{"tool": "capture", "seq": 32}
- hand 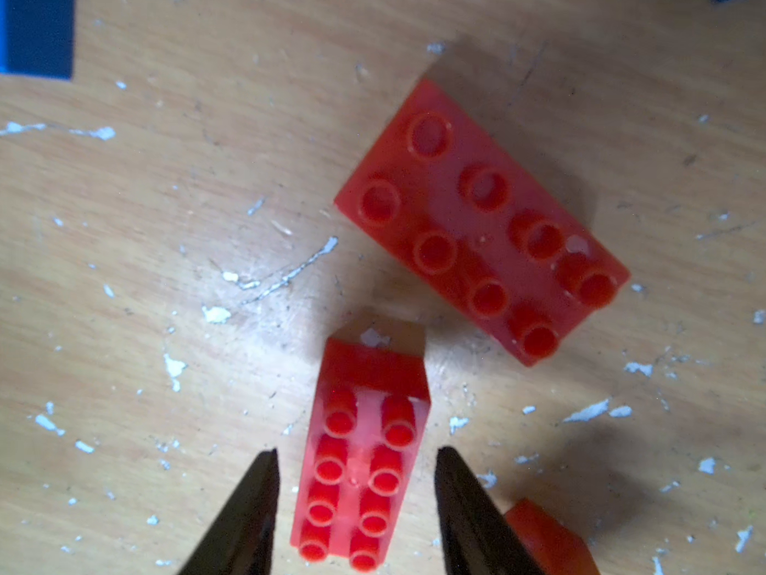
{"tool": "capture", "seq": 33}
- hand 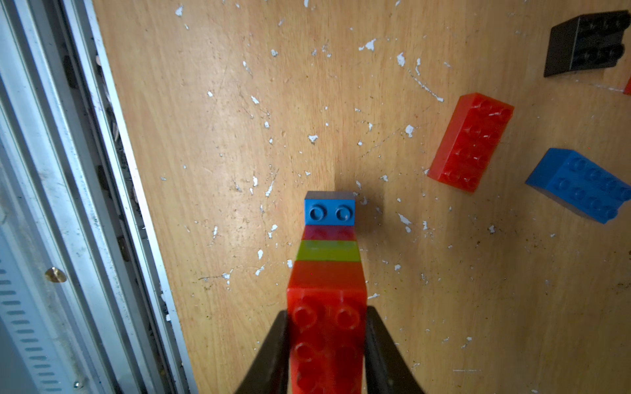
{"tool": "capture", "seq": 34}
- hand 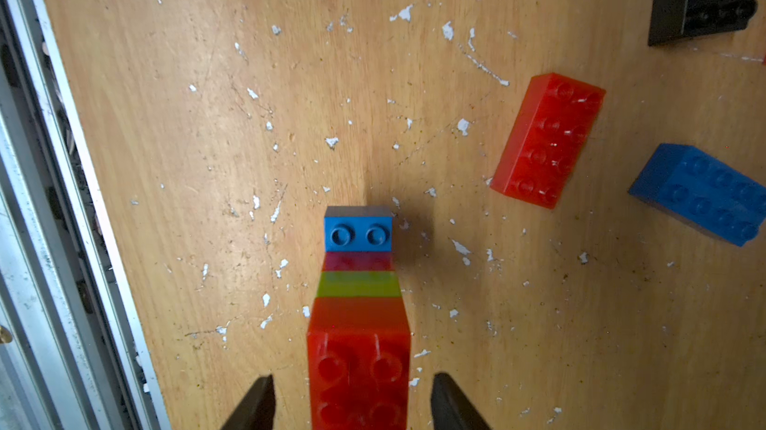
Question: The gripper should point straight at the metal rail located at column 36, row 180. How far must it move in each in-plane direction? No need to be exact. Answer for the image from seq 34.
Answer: left by 21 cm / up by 1 cm

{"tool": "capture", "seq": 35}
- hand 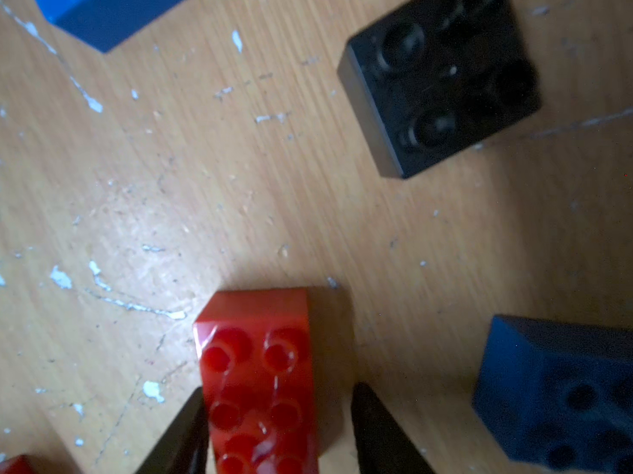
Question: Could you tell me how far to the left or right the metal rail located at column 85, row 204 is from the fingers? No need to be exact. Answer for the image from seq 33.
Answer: left by 21 cm

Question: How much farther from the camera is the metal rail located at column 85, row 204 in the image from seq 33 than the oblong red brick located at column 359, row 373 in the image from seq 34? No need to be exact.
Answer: 11 cm

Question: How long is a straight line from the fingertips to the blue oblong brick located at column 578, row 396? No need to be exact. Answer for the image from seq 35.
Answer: 8 cm

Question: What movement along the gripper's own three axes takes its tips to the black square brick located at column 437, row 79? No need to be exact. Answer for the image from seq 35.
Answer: right by 3 cm / up by 9 cm / forward by 1 cm

